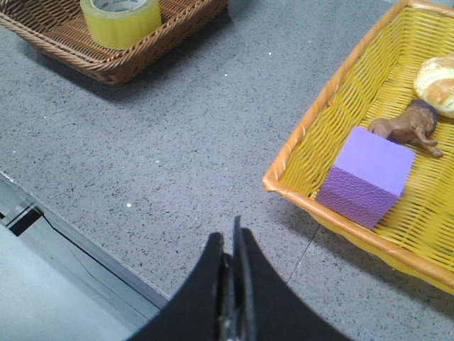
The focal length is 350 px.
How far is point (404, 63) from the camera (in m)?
0.493
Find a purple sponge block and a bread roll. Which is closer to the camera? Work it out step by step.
Purple sponge block: at (366, 177), depth ≈ 30.1 cm
Bread roll: at (438, 75), depth ≈ 41.9 cm
Compare the depths: 30.1 < 41.9
Closer: purple sponge block
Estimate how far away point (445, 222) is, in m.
0.347
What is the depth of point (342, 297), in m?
0.311
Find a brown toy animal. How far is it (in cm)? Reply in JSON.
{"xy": [407, 125], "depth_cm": 39.3}
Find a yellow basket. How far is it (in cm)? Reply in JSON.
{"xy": [312, 141], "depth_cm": 35.7}
